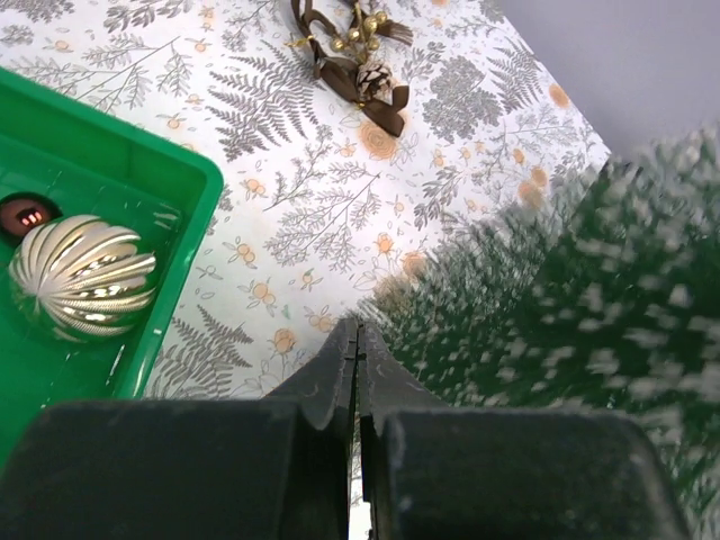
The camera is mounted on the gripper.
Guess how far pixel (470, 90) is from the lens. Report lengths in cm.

Roughly 56.3 cm

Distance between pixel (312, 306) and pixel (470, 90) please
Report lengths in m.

Roughly 0.374 m

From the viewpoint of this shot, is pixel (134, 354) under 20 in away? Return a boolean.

True

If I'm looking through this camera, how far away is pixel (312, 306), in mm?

Roughly 372 mm

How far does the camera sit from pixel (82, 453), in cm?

Roughly 3.2 cm

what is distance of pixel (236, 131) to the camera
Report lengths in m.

Roughly 0.388 m

